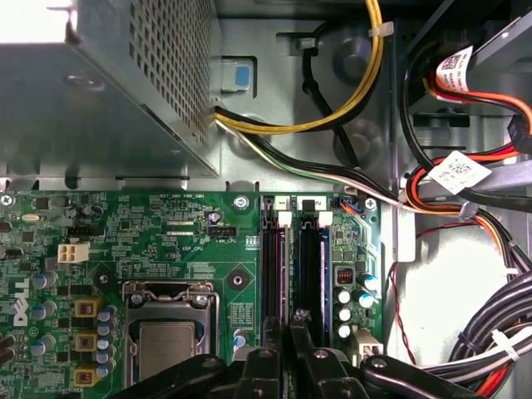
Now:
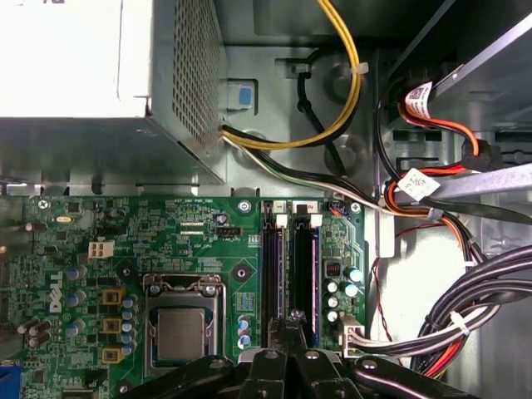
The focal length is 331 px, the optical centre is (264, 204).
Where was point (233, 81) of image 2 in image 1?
[229, 58]
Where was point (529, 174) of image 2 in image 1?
out of view
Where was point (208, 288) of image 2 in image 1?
[198, 298]
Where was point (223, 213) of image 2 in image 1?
[216, 210]
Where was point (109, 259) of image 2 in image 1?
[83, 264]
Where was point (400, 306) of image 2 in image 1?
[421, 317]
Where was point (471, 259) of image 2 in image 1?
[514, 266]
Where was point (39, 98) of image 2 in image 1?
out of view
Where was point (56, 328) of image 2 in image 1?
[21, 345]
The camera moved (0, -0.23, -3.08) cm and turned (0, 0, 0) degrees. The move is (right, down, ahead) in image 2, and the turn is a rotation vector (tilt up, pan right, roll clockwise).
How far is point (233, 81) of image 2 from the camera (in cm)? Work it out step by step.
Match in image 1: (229, 58)
Lens distortion: small
With the camera's turn undone = (229, 58) rotated by (0, 0, 0) degrees = (229, 58)
Disparity in y = 58 − 81 = -23 px
Pixels from centre = 58 − 204 = -146 px
Depth = (focal length × move down − pixels from centre × move ahead) / disparity = (331 × (-0.23) − (-146) × (-3.08)) / (-23) = (-76.13 − 449.68) / (-23) = -525.81 / (-23) = 22.9 cm
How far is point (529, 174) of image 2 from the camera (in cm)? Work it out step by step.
Match in image 1: out of view, so can't triangulate
Estimated depth ≈ 9.7 cm
